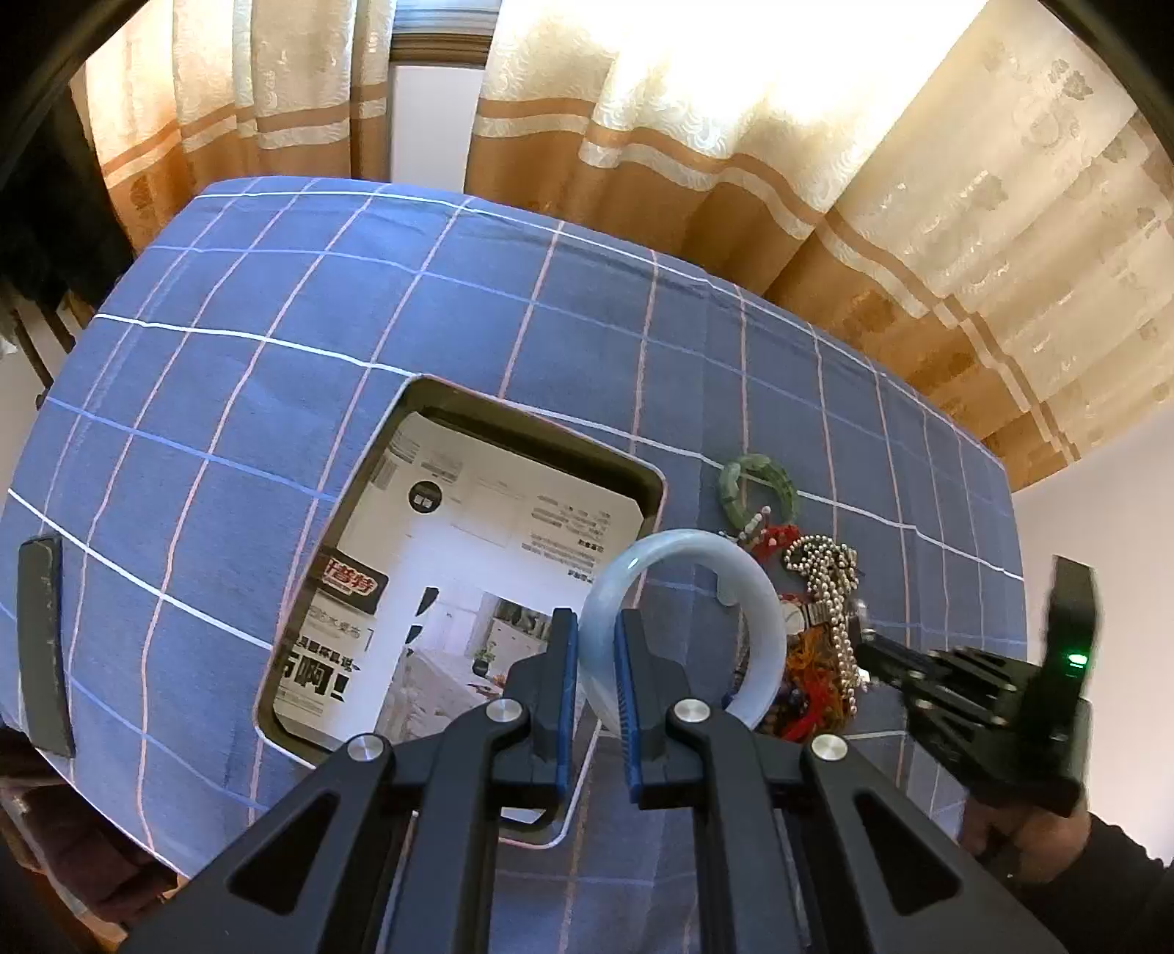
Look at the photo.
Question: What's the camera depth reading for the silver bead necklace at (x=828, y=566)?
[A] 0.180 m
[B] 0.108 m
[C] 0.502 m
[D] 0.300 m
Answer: [D]

